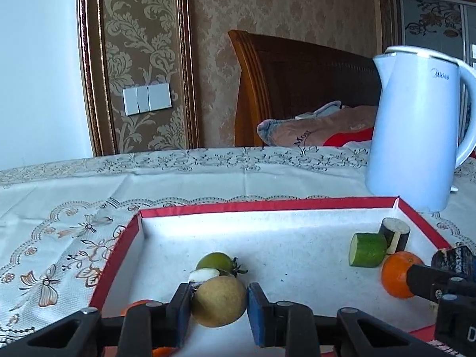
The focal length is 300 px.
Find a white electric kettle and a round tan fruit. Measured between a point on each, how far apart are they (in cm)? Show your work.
White electric kettle: at (416, 155), depth: about 34.5 cm
Round tan fruit: at (218, 303), depth: about 14.0 cm
Gap across the image: about 31.0 cm
Depth gap = 34.5 - 14.0 = 20.5 cm
Straight-line distance = sqrt(gap across the image^2 + depth gap^2) = sqrt(31.0^2 + 20.5^2) = 37.2 cm
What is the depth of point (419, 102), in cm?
31.7
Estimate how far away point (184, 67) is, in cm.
99.2
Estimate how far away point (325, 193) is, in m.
0.426
